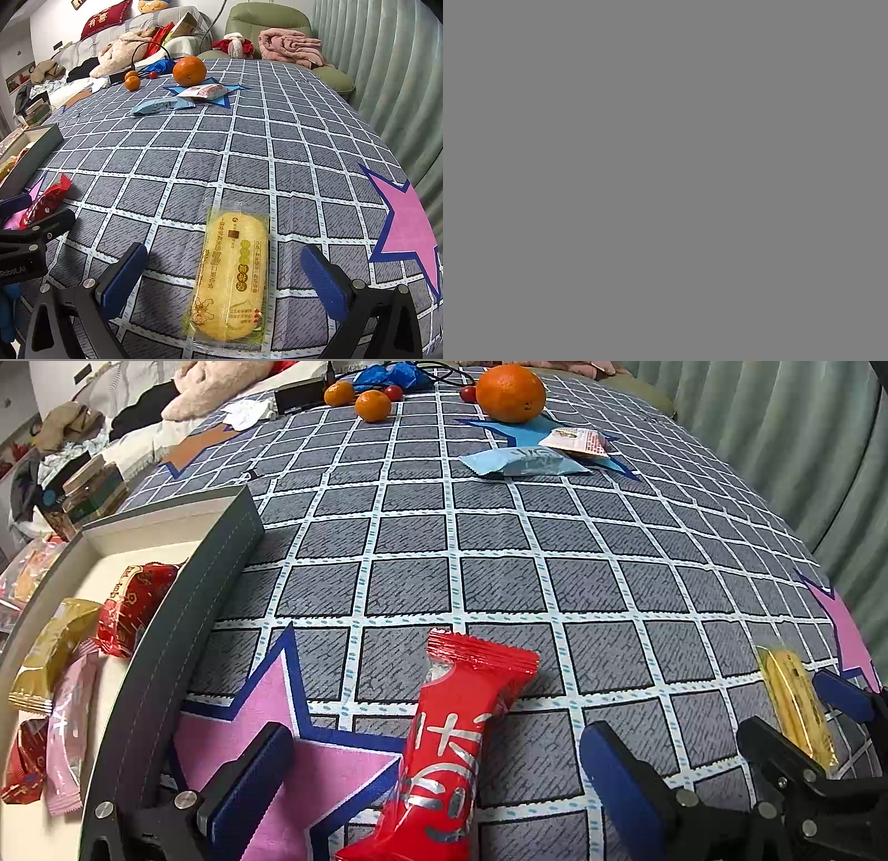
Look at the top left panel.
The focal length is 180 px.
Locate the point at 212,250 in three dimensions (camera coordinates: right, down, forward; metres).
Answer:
(-0.005, 0.040, 0.098)

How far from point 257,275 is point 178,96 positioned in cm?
25.6

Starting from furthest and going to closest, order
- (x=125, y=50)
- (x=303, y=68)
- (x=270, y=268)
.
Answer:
1. (x=125, y=50)
2. (x=303, y=68)
3. (x=270, y=268)

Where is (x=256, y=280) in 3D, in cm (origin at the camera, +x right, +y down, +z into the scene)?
(1.8, 5.3, 8.5)

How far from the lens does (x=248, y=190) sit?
0.15 metres

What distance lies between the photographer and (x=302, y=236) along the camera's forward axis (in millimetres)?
117

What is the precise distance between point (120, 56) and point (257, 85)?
128.1cm

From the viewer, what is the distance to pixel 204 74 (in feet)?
1.01

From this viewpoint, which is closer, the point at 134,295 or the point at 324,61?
the point at 134,295

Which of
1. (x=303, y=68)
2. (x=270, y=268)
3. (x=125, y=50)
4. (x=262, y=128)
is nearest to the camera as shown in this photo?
(x=270, y=268)

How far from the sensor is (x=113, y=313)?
0.173 feet

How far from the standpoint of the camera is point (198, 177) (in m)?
0.15

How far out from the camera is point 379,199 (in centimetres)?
13.7

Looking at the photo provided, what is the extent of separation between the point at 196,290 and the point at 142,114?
0.816 ft

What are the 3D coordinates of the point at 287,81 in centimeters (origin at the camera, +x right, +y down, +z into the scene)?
(15.1, -23.2, 36.3)

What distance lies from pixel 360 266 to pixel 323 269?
6.0 cm

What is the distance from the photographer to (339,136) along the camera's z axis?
0.689 feet

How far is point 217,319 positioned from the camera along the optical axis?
7.0 centimetres

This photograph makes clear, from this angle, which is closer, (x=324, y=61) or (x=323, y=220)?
(x=323, y=220)

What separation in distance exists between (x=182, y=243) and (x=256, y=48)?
4.808 feet

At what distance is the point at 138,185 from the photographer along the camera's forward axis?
149mm

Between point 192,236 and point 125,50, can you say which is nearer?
point 192,236

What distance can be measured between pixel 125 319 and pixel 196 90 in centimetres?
28.2
